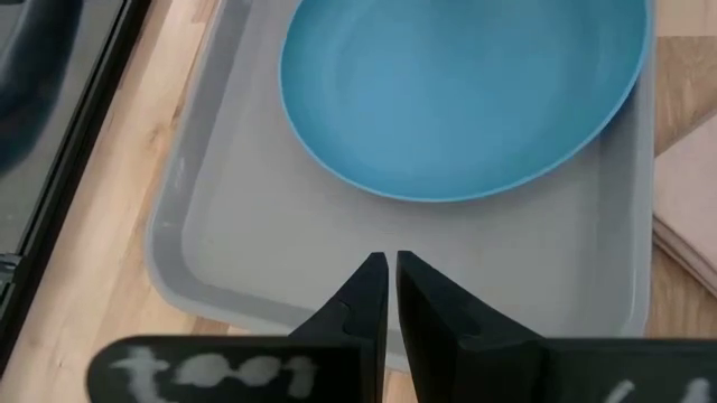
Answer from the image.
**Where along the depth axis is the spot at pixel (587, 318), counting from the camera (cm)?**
Roughly 21.3 cm

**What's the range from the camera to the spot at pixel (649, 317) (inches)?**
Roughly 8.3 in

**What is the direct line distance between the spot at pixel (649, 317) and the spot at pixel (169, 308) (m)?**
Roughly 0.343 m

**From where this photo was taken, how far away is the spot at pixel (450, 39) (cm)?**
Roughly 29.5 cm

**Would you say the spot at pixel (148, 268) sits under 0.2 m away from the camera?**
No

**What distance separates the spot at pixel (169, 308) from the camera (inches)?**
Roughly 11.9 in

